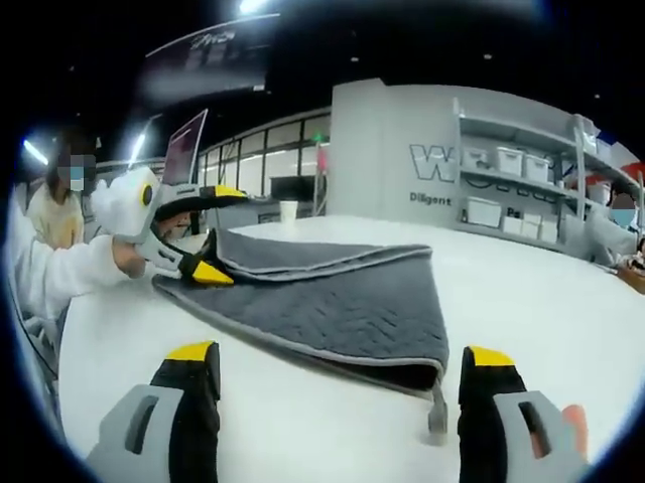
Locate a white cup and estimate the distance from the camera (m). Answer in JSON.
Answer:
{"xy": [288, 210], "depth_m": 0.786}

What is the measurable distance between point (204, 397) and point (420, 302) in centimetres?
20.6

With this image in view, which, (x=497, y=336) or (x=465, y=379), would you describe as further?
(x=497, y=336)

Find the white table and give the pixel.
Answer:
(525, 292)

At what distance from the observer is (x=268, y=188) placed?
4201 mm

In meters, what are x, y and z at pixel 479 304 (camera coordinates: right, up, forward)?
(0.190, -0.069, 0.227)

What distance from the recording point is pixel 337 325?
0.168 metres

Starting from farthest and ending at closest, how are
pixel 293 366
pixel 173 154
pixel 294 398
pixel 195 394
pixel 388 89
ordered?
1. pixel 388 89
2. pixel 173 154
3. pixel 293 366
4. pixel 294 398
5. pixel 195 394

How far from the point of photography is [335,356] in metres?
0.131

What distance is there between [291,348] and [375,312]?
8.6 centimetres

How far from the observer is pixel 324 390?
11.6 centimetres

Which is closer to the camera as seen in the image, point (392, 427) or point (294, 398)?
point (392, 427)

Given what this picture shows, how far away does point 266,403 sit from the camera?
0.101 meters

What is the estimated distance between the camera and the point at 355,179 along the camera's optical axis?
2.726m

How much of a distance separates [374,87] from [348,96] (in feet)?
1.317

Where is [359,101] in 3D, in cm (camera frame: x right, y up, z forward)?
(34.9, 208.9, 240.7)

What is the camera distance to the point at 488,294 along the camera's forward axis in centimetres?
25.2

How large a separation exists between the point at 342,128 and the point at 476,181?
1894mm

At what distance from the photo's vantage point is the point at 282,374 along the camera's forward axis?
0.127 metres
